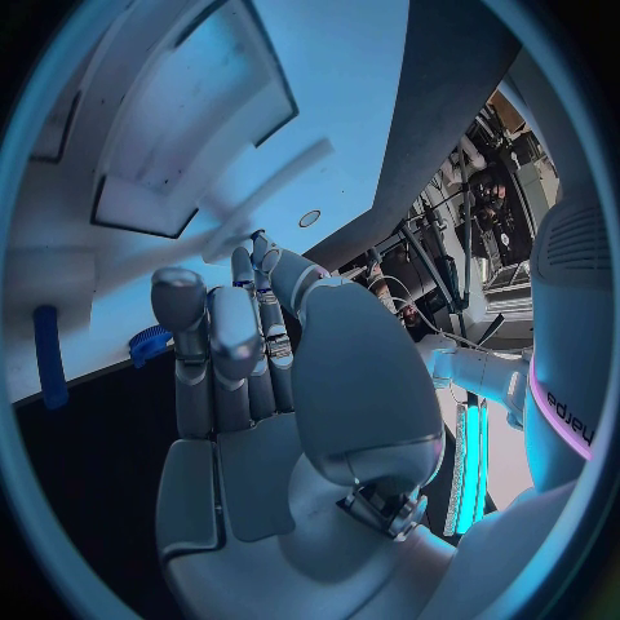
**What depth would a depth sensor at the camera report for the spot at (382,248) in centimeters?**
About 123.6 centimeters.

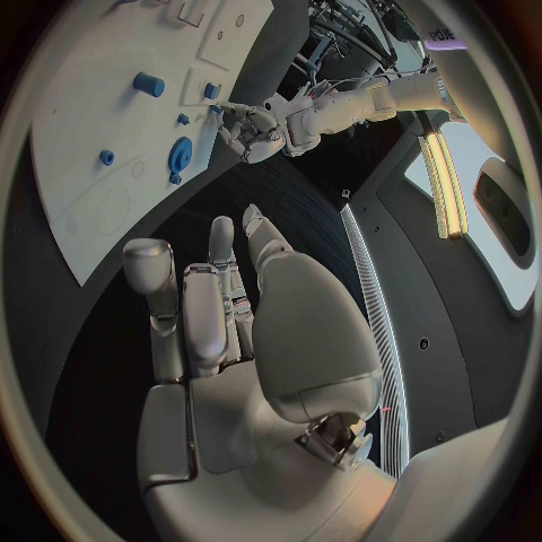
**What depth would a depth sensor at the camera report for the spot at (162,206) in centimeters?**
About 28.9 centimeters.

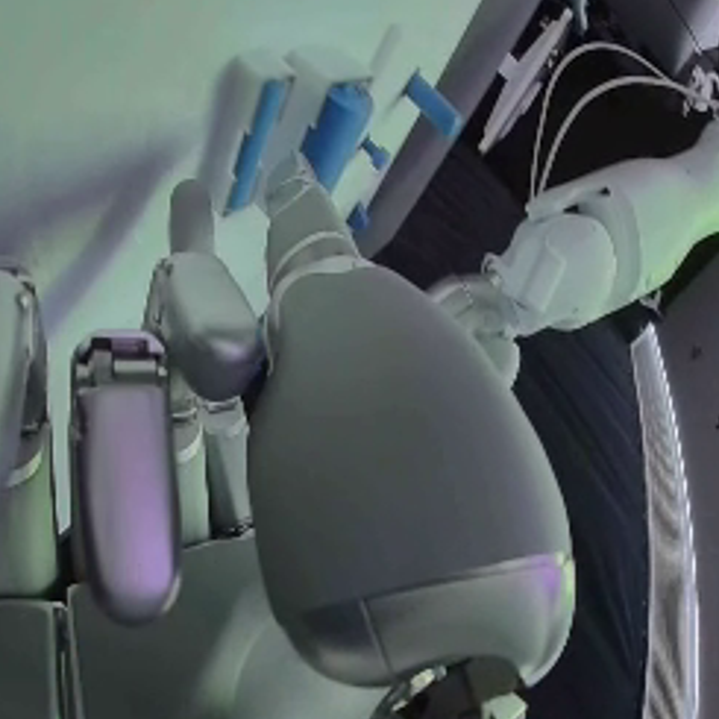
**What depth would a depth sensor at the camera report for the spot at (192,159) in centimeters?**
About 12.7 centimeters.

